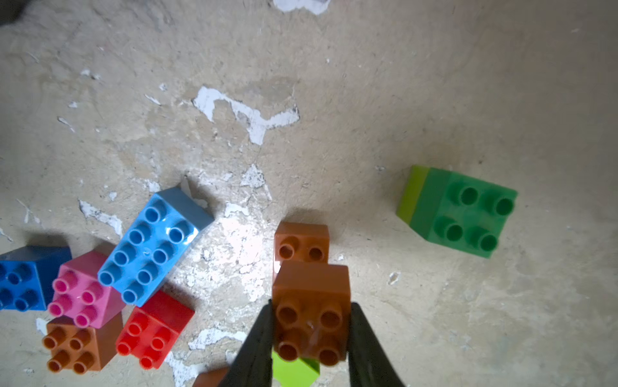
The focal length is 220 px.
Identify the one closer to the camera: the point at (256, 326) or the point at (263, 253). the point at (256, 326)
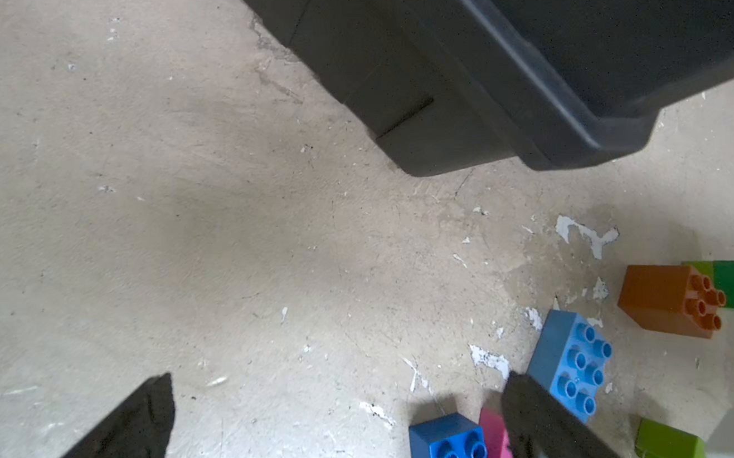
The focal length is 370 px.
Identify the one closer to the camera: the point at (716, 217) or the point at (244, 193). the point at (244, 193)
